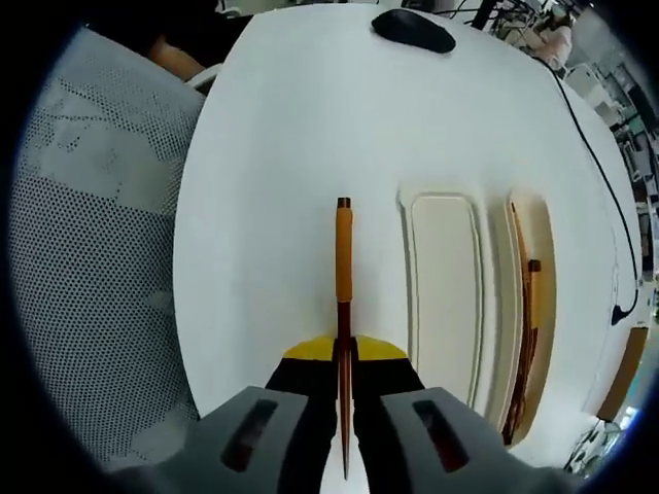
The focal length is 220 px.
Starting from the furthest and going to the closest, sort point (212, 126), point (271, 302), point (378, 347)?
point (212, 126)
point (271, 302)
point (378, 347)

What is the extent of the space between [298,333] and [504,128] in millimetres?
254

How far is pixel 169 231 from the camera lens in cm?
15.0

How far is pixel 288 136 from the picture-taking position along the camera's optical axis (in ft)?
0.468

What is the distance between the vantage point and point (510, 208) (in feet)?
0.429

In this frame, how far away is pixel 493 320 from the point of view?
0.400 ft

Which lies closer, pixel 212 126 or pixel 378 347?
pixel 378 347

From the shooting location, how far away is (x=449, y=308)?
0.124 m

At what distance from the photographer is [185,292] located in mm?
125

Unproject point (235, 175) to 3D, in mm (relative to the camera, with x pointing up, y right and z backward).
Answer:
(46, -75, -138)

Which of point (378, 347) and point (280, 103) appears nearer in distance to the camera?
point (378, 347)

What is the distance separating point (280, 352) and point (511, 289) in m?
0.167

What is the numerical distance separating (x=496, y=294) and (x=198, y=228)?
0.221 meters

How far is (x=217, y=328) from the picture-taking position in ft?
0.399

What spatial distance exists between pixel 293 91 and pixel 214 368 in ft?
0.746

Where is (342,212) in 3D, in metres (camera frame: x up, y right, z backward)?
(0.016, 0.001, -0.128)

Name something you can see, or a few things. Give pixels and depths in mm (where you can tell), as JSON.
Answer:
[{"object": "cutlery case", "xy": [444, 298], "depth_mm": 125}, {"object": "brown utensil", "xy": [530, 328]}, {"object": "black mouse", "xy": [413, 29]}, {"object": "orange handle", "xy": [342, 257], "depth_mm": 123}, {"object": "mesh chair", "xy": [94, 257]}]

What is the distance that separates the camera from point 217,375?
0.116 meters
